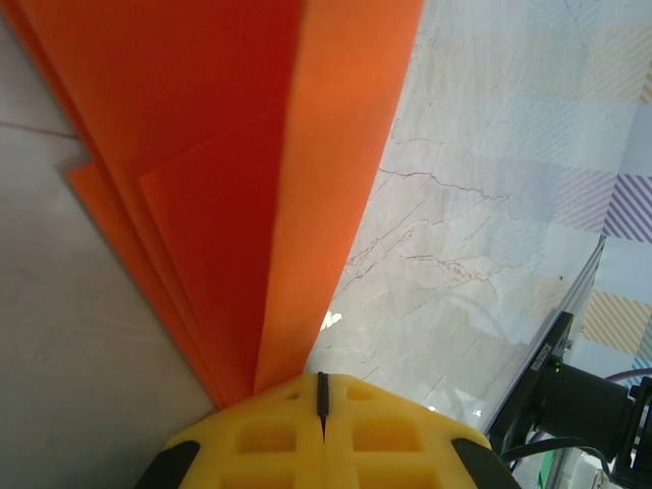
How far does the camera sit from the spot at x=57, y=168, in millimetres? Approx. 44 millimetres.
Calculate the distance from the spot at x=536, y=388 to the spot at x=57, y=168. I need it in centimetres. Approx. 37.3 centimetres.
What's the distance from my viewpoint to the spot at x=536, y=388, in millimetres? Approx. 327 millimetres.
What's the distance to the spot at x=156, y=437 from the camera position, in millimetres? Approx. 64 millimetres.
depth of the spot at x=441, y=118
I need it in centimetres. Approx. 10.8 centimetres.
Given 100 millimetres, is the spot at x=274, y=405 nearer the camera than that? Yep.
